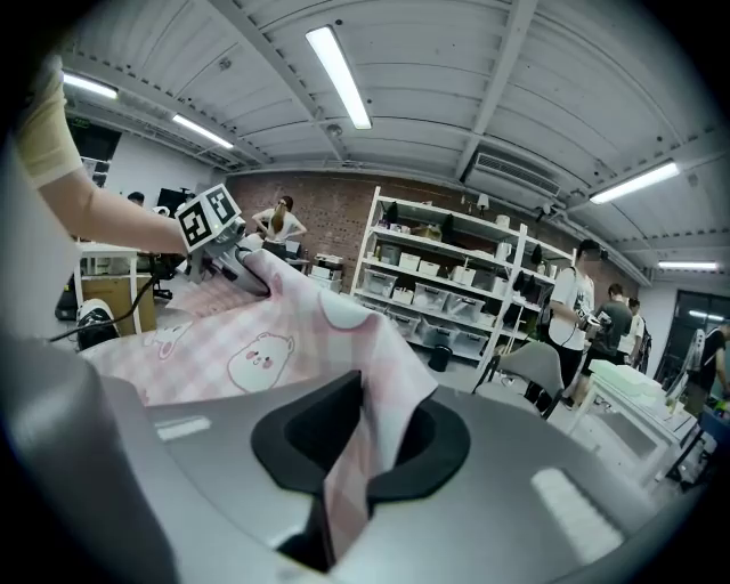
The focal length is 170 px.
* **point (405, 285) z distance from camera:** 8 ft.
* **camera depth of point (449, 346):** 7 ft.
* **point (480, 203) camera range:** 6 ft.
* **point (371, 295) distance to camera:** 7 ft.
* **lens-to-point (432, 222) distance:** 8 ft.
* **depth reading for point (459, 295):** 7 ft.
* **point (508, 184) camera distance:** 6 ft.
